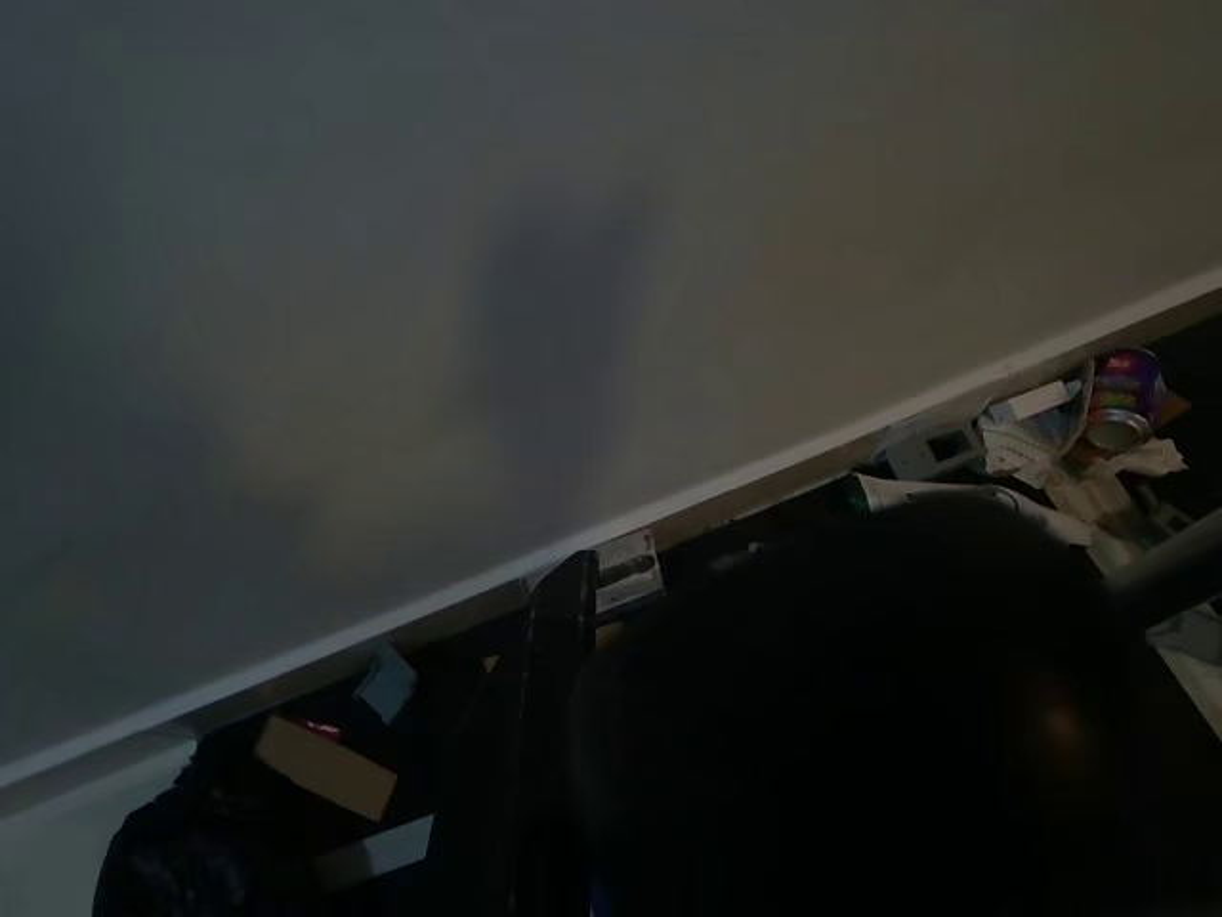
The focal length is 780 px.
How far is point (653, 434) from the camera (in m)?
0.525
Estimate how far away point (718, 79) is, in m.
0.294
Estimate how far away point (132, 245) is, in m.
0.257
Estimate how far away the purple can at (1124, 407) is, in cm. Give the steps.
Physical size ≈ 9.8 cm
Edge pixels: (1116, 451), (1135, 350)
Size in pixels = √((1135 − 1116)² + (451 − 350)²) = 103 px
Distance from the camera = focal length × physical size ÷ size in pixels = 780 × 9.8 ÷ 103 = 74.2 cm
